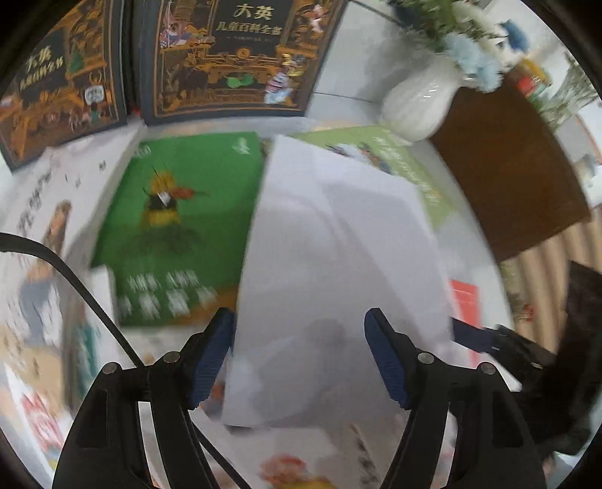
Query: Determine whether the green book at column 177, row 226 is located at a distance greater than 8 centimetres from the camera. (Y/N)
Result: Y.
Query: Depth to pixel column 129, row 155, please. A rough figure will do. Reply in plain English.
Result: Roughly 13 centimetres.
Query: Depth of pixel column 240, row 151 minus depth of pixel column 342, row 342? A rough figure will do. Reply in plain English.
Result: I'd say 4 centimetres.
